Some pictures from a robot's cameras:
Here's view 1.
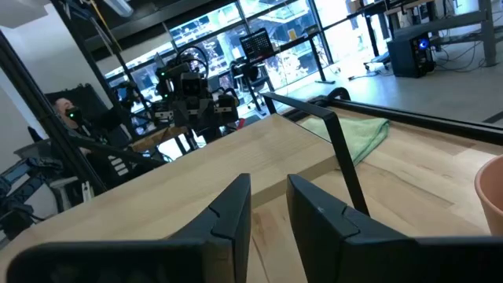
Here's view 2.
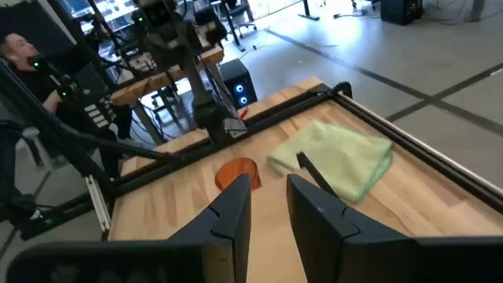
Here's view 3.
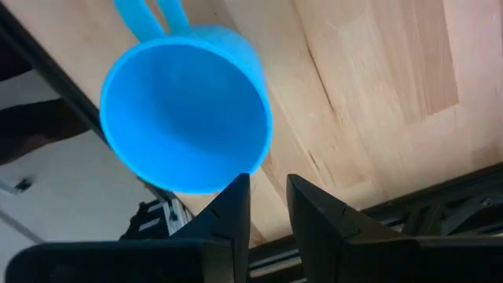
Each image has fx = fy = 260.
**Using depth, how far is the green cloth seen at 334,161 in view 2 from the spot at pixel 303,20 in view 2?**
491 cm.

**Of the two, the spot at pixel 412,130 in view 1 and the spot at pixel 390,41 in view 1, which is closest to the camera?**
The spot at pixel 412,130 in view 1.

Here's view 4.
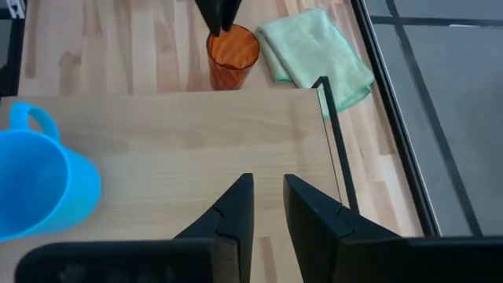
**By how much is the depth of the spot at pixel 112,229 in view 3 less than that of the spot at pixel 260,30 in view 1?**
251 cm.

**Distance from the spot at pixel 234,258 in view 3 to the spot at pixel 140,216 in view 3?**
48 cm.

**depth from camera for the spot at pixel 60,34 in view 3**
19 cm.

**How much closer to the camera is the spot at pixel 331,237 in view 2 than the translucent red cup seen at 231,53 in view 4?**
41 cm.

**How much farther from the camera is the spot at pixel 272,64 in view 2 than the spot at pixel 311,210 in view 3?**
362 cm.

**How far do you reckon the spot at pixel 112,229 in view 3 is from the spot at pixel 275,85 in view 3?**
164 cm.

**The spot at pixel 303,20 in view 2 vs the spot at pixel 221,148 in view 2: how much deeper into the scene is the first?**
403 cm.

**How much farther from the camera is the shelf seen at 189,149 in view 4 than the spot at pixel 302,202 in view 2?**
24 cm.

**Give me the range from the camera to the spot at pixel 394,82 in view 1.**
354 cm.

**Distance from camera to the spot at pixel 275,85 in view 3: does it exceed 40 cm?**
No.

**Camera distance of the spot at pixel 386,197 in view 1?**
35 cm.

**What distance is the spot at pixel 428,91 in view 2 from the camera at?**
215 cm.

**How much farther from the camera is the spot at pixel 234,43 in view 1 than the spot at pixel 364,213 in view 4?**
351 cm.

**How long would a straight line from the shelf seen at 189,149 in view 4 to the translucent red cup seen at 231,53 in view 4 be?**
23 cm.

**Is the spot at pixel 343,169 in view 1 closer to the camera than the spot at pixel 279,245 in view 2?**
Yes.

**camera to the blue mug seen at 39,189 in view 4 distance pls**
27 cm.

